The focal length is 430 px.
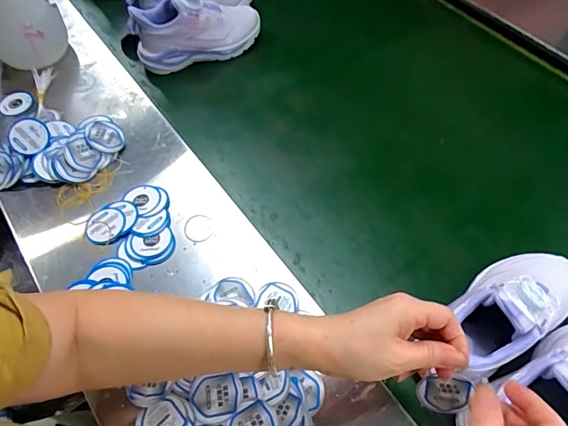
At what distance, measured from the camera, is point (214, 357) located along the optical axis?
1.091ft

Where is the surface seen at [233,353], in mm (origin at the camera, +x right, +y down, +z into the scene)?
(-39, 109, 332)

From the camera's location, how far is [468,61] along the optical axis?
70.9 cm

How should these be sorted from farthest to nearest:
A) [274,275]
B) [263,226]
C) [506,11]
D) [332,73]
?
[506,11] > [332,73] > [263,226] > [274,275]

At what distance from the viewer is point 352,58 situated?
69.9 centimetres

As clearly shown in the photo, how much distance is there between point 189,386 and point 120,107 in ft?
1.304

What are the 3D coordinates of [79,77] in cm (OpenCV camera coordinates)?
(-29.8, -19.9, 62.5)

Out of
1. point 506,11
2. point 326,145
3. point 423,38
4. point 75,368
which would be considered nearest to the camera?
point 75,368

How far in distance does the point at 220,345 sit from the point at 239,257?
0.163 metres

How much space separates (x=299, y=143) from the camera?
60.8 cm

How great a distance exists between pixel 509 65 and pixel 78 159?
2.187 ft

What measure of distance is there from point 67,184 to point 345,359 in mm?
409

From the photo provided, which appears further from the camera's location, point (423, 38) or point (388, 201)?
point (423, 38)

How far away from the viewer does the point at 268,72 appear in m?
0.678

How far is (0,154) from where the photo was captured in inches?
21.12

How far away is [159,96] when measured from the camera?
0.661 m

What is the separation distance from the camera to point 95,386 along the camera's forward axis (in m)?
0.354

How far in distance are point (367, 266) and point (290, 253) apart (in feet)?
0.308

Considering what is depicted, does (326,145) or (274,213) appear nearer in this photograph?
(274,213)

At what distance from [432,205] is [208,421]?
371 mm

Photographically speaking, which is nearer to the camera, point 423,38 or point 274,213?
point 274,213

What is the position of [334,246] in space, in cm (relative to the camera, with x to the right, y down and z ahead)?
(6.2, 4.1, 52.4)

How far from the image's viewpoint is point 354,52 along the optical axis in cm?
71.6
